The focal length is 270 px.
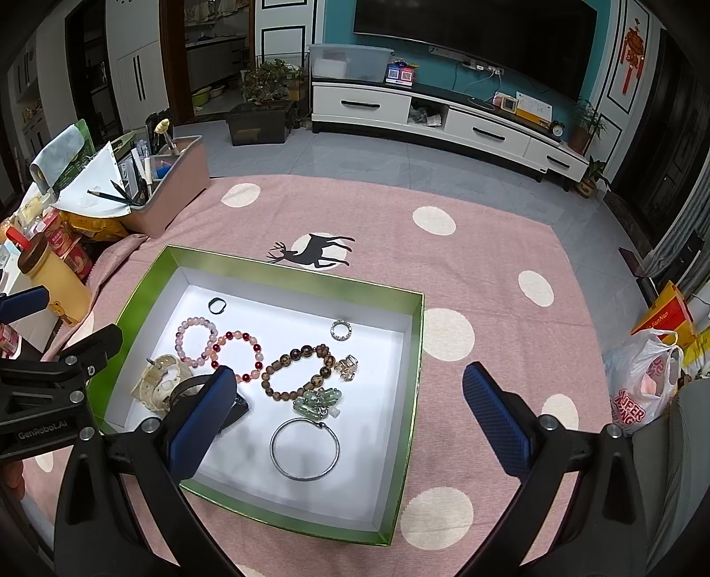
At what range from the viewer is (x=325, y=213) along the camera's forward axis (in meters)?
0.401

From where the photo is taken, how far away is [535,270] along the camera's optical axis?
368mm

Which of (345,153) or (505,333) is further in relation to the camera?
(345,153)

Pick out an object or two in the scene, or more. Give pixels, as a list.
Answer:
- plastic bag [644,382]
- silver bangle [305,449]

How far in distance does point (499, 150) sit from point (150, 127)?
184.8 cm

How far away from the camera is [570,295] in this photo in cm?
34.2

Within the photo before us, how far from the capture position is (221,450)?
197 mm

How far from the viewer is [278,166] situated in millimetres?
1314

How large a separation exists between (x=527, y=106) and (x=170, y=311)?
2243 millimetres

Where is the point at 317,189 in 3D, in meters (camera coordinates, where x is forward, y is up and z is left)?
(0.433, 0.165, 0.056)

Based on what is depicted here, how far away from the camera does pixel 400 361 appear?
0.266 meters

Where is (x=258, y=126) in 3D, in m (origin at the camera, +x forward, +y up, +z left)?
(1.378, 0.980, 0.562)

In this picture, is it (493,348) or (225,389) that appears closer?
(225,389)

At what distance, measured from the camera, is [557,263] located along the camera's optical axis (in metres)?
0.384

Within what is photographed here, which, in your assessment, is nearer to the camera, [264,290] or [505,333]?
[264,290]

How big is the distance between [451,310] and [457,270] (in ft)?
0.224

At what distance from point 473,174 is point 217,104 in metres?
2.649

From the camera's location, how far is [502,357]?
0.276 meters
